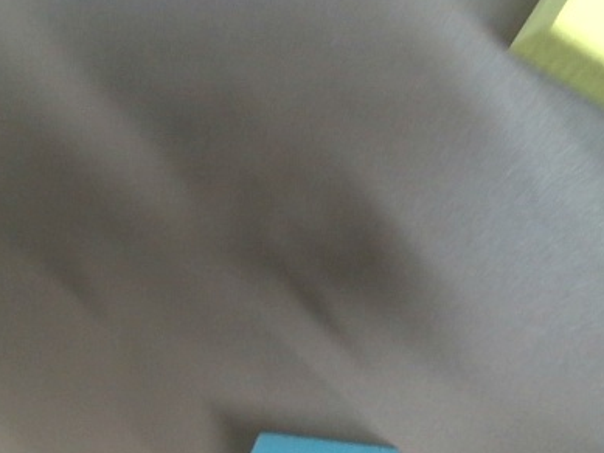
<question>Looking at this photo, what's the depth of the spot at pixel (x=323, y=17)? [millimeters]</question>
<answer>Close to 214mm.</answer>
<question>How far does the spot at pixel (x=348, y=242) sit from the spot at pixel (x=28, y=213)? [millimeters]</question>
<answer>roughly 132mm</answer>
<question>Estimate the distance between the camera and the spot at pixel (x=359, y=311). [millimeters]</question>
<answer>It's about 231mm away.</answer>
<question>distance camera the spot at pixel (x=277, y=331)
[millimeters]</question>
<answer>The camera is 238mm from the spot at pixel (x=277, y=331).</answer>
